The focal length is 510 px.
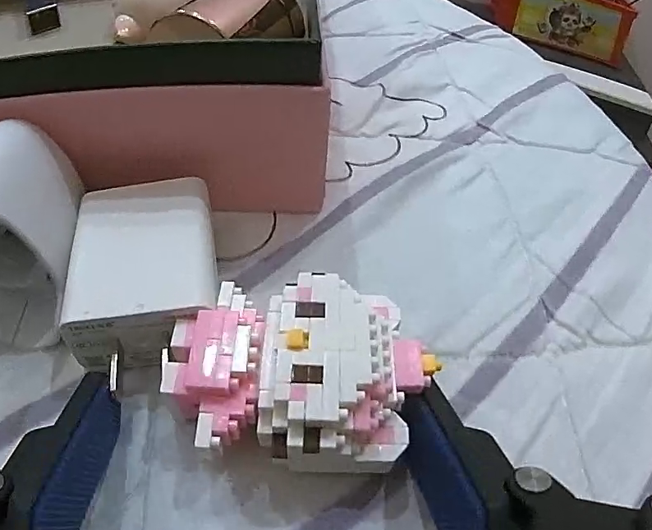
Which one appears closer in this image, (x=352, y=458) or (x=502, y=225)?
(x=352, y=458)

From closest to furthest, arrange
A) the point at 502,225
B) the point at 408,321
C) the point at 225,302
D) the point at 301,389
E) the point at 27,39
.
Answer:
the point at 301,389 < the point at 225,302 < the point at 408,321 < the point at 502,225 < the point at 27,39

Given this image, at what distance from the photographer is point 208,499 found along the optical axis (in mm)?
102

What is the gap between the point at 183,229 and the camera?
12.7 cm

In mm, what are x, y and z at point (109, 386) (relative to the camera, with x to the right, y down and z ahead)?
(-49, 28, 106)

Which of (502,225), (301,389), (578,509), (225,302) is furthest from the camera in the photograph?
(502,225)

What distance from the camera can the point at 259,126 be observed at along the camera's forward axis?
0.455ft

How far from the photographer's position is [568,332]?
138 mm

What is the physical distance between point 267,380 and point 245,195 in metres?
0.074

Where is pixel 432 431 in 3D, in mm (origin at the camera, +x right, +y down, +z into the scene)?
(21, 32, 94)

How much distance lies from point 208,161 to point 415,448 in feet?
0.325

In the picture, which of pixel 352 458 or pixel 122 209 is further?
pixel 122 209

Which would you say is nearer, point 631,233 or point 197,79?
point 197,79

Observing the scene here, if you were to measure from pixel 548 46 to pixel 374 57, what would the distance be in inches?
39.62

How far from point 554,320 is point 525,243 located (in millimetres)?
30

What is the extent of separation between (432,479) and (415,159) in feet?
0.404

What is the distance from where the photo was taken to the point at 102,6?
275mm

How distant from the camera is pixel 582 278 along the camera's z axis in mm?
152

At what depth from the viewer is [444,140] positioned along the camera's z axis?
0.638 ft

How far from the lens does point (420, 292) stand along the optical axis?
0.145 m

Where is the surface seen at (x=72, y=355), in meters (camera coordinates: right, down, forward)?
(-0.068, 0.025, 0.123)

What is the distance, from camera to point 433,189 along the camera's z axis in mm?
174
